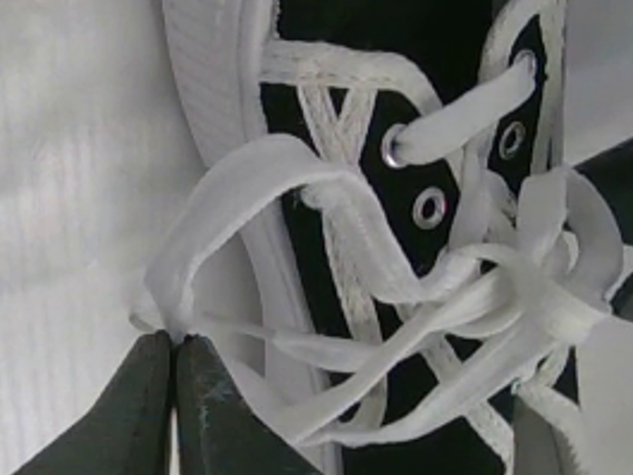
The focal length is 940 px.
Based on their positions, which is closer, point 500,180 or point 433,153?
point 433,153

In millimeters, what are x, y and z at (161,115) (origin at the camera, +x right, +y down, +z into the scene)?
(-35, -27, 208)

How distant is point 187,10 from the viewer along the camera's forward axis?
0.184 meters

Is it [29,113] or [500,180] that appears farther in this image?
[500,180]

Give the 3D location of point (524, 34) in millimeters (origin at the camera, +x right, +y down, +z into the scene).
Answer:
(43, -43, 206)

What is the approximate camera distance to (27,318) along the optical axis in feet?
0.683

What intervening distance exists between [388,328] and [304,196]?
0.042 metres

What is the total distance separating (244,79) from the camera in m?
0.179

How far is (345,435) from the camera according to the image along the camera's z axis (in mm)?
202

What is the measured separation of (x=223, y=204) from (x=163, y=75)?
65mm

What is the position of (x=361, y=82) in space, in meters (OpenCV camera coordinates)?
(0.008, -0.029, 0.178)

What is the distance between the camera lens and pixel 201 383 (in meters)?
0.118

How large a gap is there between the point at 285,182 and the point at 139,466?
71 mm

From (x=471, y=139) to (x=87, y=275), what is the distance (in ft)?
0.298

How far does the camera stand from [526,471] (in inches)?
9.49

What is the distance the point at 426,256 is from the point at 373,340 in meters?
0.020

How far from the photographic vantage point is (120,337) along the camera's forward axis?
0.747 ft

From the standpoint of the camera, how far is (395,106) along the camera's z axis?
7.28 inches

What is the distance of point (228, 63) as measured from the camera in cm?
18.0

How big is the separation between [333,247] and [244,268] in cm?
4.5
